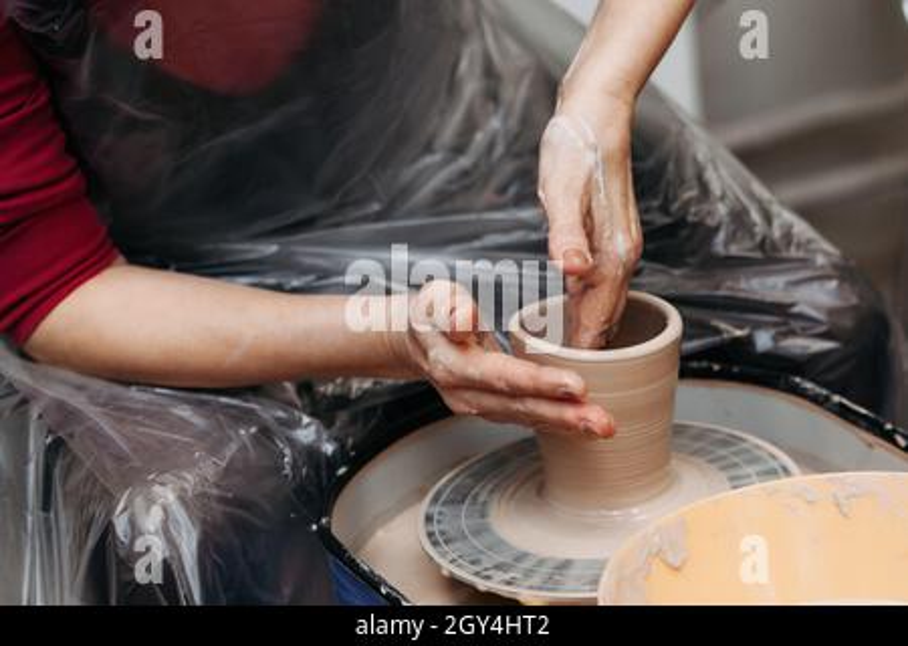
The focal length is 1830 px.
### How wide must the gripper open to fit around the brown clay at (622, 396)?
(A) 55 cm
(B) 6 cm
(C) 12 cm
(D) 26 cm
(C) 12 cm

### The brown clay at (622, 396) is how far from the camera?
(A) 128 cm
(B) 40 cm
(C) 228 cm
(D) 72 cm
(A) 128 cm

